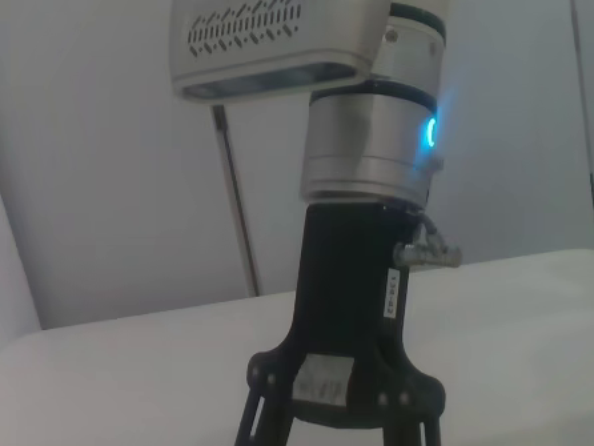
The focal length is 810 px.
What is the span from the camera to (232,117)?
838 mm

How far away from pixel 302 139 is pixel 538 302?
29.3 centimetres

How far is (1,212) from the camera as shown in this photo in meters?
0.874

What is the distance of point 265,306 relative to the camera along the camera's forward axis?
807 millimetres

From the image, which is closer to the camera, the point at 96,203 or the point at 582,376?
the point at 582,376

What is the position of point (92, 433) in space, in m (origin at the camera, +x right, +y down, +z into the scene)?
(-0.149, 0.154, 0.587)

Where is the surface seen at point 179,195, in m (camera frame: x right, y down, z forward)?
(-0.126, -0.030, 0.865)

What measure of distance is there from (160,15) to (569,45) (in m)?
0.399

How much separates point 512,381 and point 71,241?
1.743 feet

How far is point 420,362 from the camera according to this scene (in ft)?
1.978

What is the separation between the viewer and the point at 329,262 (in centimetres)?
35.4

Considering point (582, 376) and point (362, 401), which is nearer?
point (362, 401)

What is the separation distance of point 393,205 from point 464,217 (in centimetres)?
50.7

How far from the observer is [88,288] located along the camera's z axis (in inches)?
35.69

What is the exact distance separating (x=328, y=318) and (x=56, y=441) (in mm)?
323

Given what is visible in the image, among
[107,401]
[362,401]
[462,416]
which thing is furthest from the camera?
[107,401]

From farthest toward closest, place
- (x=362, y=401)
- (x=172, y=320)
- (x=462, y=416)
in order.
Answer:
1. (x=172, y=320)
2. (x=462, y=416)
3. (x=362, y=401)

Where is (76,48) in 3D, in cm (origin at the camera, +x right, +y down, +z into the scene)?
(-22.8, -18.1, 83.8)

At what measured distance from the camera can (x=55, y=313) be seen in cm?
91.9

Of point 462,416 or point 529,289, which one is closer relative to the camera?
point 462,416

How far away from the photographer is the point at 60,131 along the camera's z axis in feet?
2.833

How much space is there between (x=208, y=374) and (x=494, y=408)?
0.786 feet

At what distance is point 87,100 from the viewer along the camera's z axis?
0.851m
